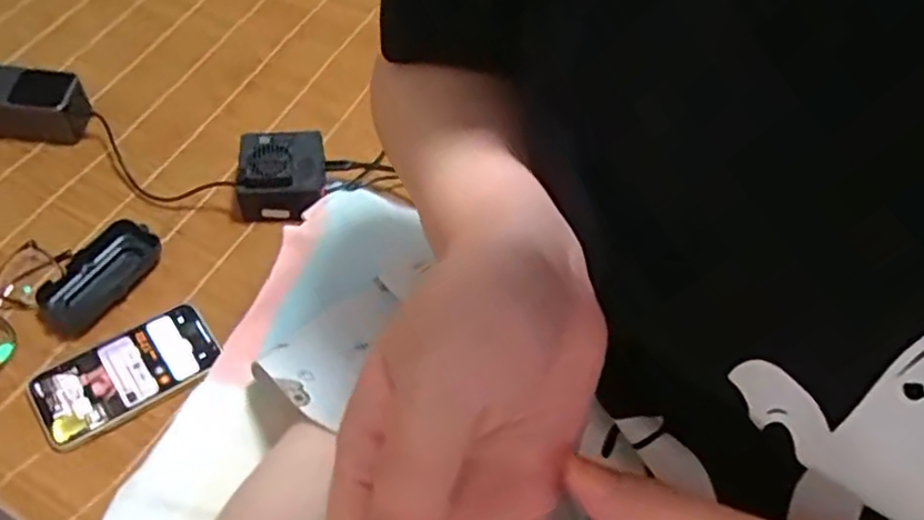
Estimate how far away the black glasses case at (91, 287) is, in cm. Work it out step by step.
Opposite edges: (45, 328), (148, 227)
True size across the line of sight ≈ 12.9 cm
Apparent size = sqrt((148 - 45)^2 + (328 - 227)^2) = 144 px
Focal length ≈ 700 px
Depth = focal length * true size / apparent size = 700 * 12.9 / 144 = 62.7 cm
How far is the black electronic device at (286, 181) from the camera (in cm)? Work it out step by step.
Opposite edges: (234, 177), (326, 177)
True size across the line of sight ≈ 8.8 cm
Apparent size = 326 - 234 = 92 px
Depth = focal length * true size / apparent size = 700 * 8.8 / 92 = 67.0 cm
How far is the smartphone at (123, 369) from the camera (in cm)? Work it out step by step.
Opposite edges: (39, 420), (213, 334)
True size across the line of sight ≈ 16.2 cm
Apparent size = sqrt((213 - 39)^2 + (420 - 334)^2) = 194 px
Depth = focal length * true size / apparent size = 700 * 16.2 / 194 = 58.5 cm
